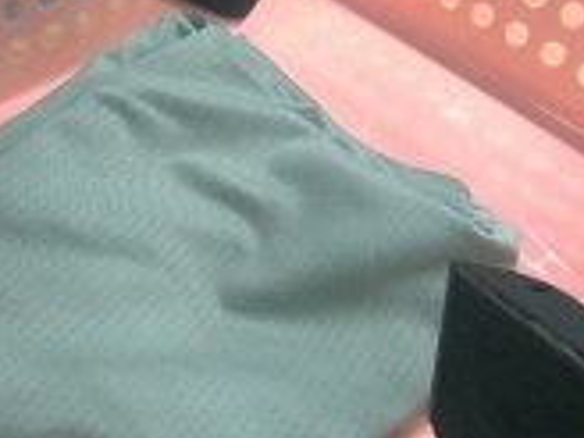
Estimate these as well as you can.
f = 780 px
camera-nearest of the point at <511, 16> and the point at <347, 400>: The point at <347, 400>.
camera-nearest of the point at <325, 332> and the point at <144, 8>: The point at <325, 332>.
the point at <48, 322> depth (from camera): 18.8 cm.
